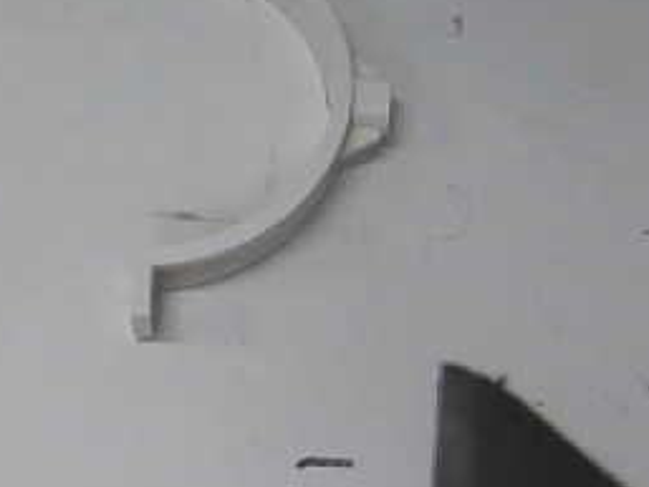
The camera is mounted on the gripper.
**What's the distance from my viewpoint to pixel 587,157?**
Its depth is about 39.3 centimeters.

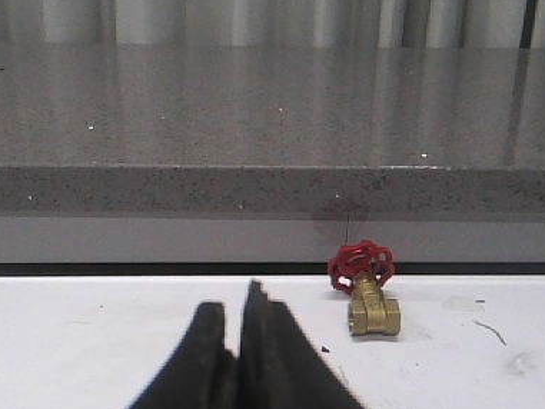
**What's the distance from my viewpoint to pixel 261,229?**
Its depth is about 58.1 centimeters.

